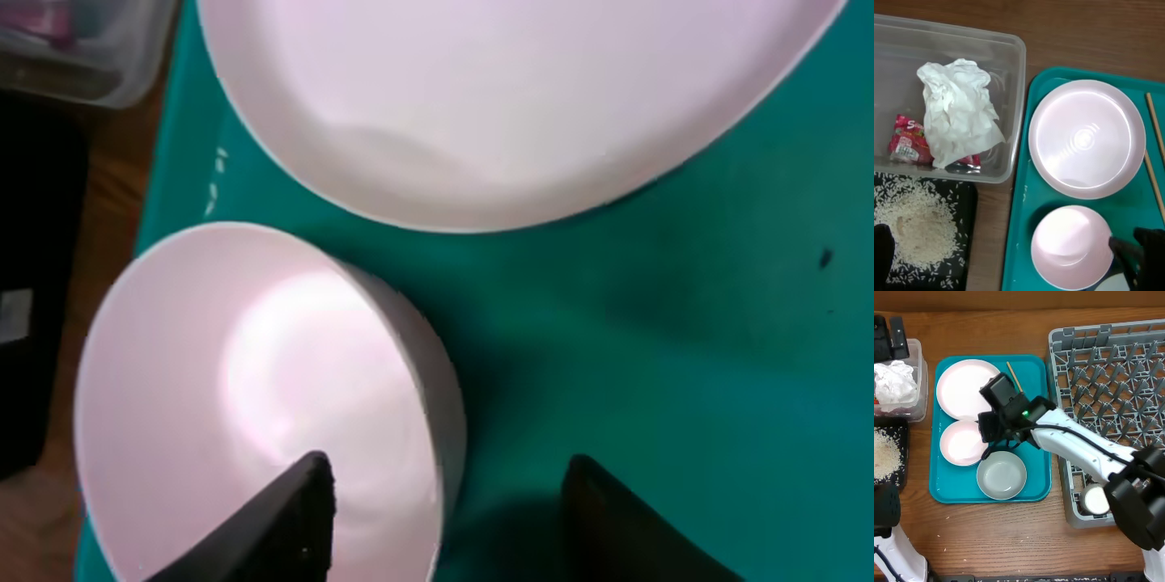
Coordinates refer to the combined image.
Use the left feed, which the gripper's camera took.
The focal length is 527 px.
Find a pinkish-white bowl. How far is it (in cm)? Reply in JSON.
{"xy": [256, 403], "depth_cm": 18.6}
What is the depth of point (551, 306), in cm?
15.1
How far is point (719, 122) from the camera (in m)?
0.120
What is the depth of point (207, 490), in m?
0.176
